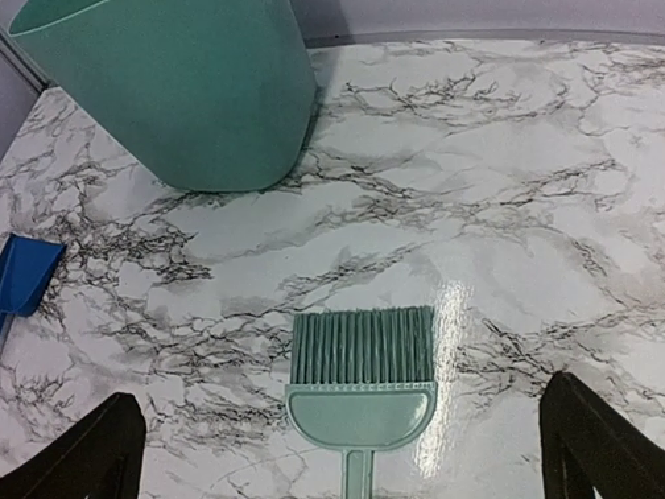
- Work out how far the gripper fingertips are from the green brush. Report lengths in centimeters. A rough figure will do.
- 26 cm
